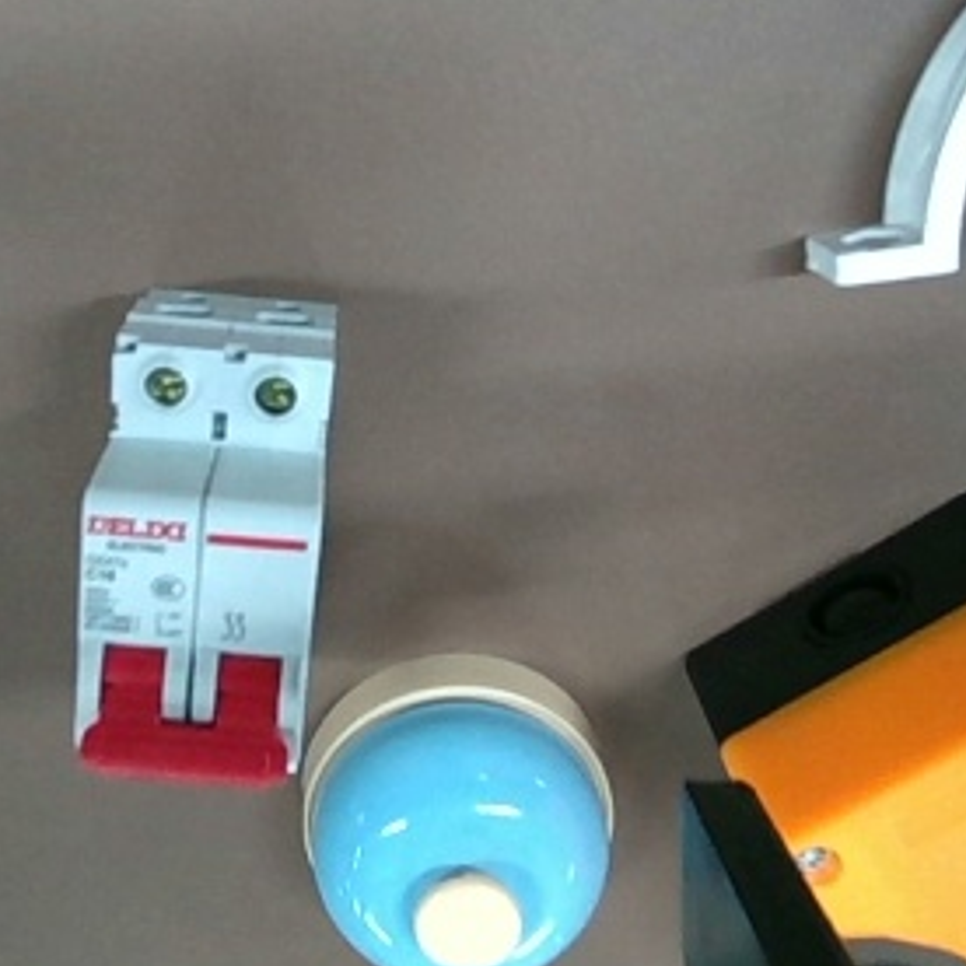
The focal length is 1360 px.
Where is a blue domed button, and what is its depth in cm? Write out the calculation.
Location: (453, 827)
Opposite edges: (302, 824), (614, 824)
Span in pixels = 614 - 302 = 312 px
Real span ~ 6.0 cm
Distance = focal length * real span / span in pixels = 1360 * 6.0 / 312 = 26.2 cm
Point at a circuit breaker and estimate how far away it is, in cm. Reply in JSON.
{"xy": [208, 523], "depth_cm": 20.0}
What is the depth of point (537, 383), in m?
0.26
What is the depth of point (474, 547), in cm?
27.1
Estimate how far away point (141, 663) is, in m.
0.21
